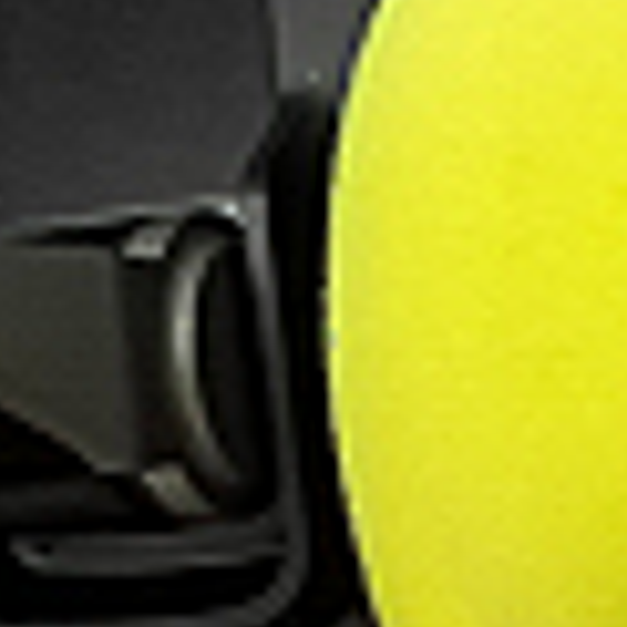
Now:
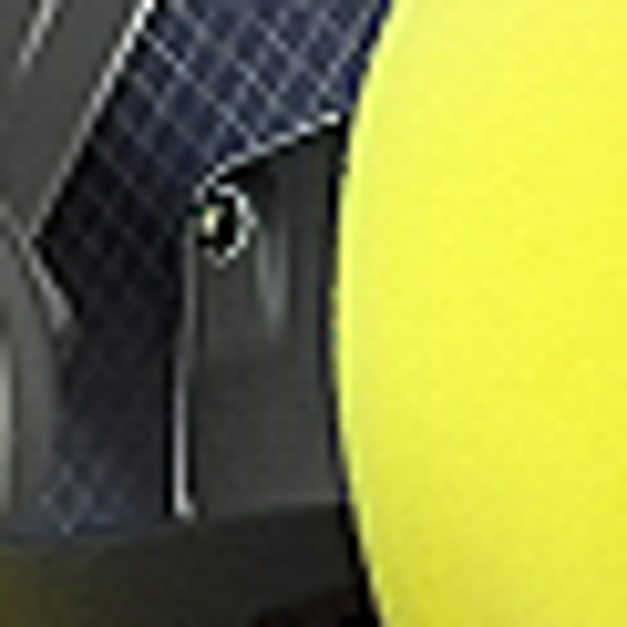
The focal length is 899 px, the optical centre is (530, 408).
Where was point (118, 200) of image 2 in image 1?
out of view
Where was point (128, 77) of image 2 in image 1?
out of view
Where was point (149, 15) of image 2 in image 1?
out of view
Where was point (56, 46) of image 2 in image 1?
out of view
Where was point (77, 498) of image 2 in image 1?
out of view
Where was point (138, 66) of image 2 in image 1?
out of view
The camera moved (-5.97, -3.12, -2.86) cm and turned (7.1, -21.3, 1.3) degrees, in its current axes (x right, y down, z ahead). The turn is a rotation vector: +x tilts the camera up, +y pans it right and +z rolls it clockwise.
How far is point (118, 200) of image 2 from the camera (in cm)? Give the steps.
Match in image 1: out of view, so can't triangulate
Depth by eye ~ 105.9 cm
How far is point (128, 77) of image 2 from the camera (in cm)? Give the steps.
Match in image 1: out of view, so can't triangulate
Depth by eye ~ 104.5 cm
